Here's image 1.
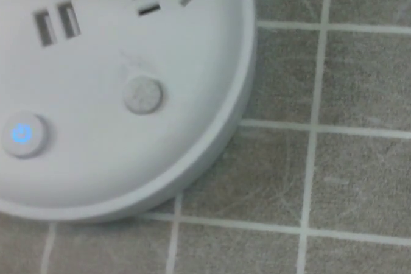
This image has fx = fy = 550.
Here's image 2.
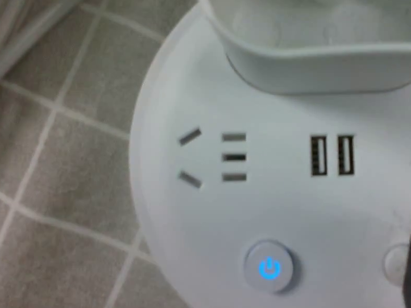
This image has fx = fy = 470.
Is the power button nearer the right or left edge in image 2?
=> right
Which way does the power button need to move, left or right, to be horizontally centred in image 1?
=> right
